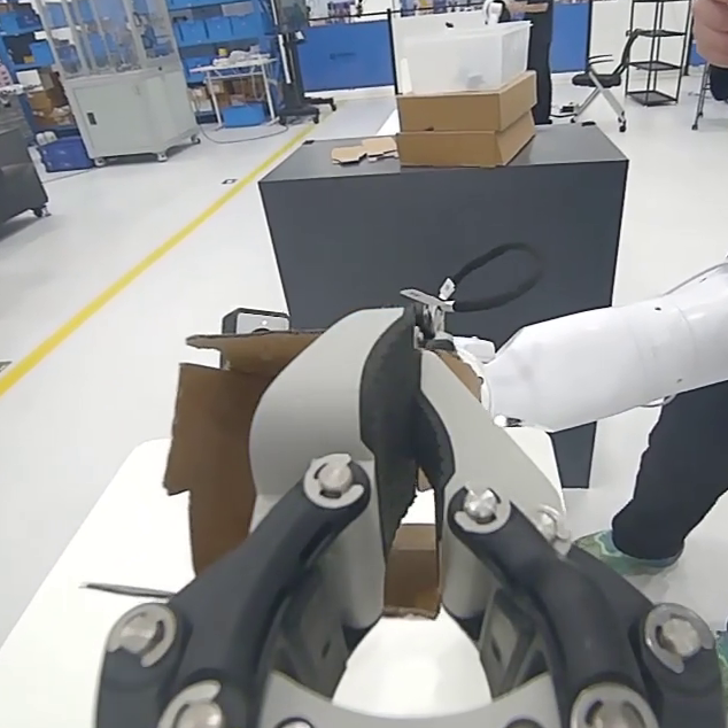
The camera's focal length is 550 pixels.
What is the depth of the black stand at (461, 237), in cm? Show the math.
Actual size ≈ 71.1 cm
Edge pixels: (274, 251), (620, 227)
Size in pixels = sqrt((620 - 274)^2 + (251 - 227)^2) = 347 px
Distance from the camera = focal length * actual size / size in pixels = 550 * 71.1 / 347 = 112.7 cm
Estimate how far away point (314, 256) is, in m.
1.172
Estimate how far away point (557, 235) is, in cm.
109.1
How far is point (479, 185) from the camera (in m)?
1.059
